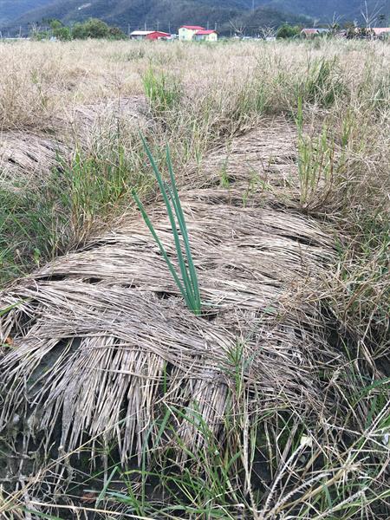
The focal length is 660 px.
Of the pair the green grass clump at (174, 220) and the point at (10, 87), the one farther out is the point at (10, 87).
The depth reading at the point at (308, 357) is 1.56 m.
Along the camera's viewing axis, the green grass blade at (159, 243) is 1.54 m out.
